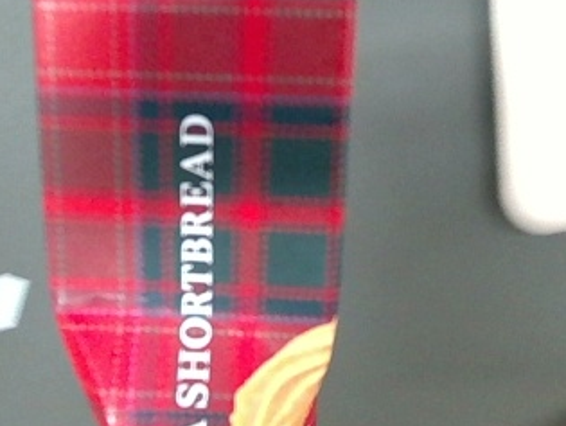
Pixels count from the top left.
How far is the box at (193, 133) from where the picture was taken in m?
0.087 m
How far is point (69, 105) from where the picture was taken in m?
0.085 m
How far is point (227, 124) from where the picture was taken in m?
0.086 m
How far is point (414, 144) from where the picture was taken in m?
0.456 m
